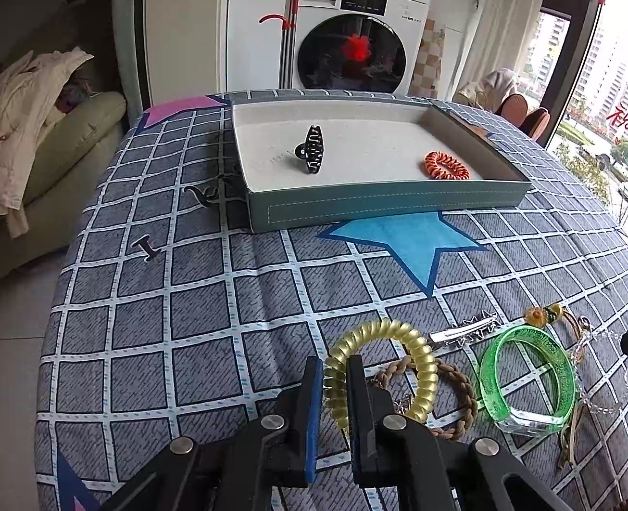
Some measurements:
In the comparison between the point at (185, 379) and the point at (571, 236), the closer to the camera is the point at (185, 379).
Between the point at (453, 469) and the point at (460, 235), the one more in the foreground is the point at (453, 469).
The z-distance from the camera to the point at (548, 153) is 457 millimetres.
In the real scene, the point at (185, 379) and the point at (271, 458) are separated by 93 millimetres, point to point.
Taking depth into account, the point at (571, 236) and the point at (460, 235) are 187 millimetres apart.
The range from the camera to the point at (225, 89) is 1128 millimetres.
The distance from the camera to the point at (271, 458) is 64 millimetres.
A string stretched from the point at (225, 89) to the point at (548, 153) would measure 1219 millimetres.
